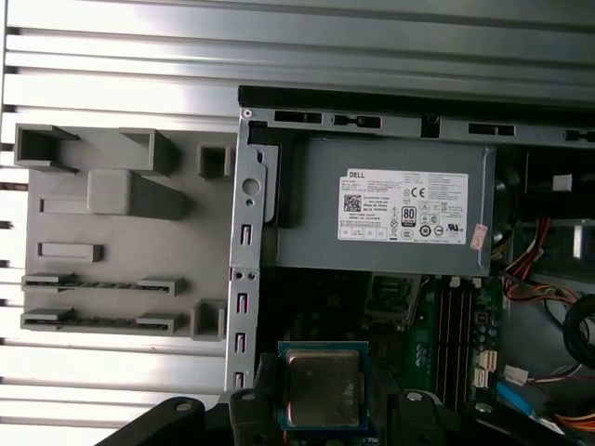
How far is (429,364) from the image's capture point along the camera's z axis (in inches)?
14.25

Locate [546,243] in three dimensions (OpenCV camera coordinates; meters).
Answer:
(0.252, 0.016, 0.370)

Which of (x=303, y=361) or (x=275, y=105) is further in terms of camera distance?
(x=275, y=105)

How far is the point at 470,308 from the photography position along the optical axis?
35.9cm

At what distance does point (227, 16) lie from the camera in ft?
1.236

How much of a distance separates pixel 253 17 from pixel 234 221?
27.6 cm

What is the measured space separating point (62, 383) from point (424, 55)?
1.665 ft

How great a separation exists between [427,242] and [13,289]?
1.329 ft

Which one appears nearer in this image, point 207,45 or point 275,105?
point 275,105

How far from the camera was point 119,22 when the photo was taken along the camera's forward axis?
0.375 m

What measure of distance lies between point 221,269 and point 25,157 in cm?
20.7

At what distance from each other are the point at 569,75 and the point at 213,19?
0.377m

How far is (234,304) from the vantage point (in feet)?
0.667

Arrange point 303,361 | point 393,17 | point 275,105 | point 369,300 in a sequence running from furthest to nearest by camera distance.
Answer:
point 393,17 → point 369,300 → point 275,105 → point 303,361

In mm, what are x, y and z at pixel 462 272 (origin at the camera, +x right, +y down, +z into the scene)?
(100, 27, 221)

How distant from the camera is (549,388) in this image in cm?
37.7

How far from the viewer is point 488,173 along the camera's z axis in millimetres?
221

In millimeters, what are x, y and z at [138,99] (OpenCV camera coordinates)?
(-164, -132, 375)

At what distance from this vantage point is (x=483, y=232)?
0.221 meters

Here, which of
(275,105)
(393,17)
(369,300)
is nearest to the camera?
(275,105)

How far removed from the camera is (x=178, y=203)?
35.2cm

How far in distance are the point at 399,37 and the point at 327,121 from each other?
9.31 inches
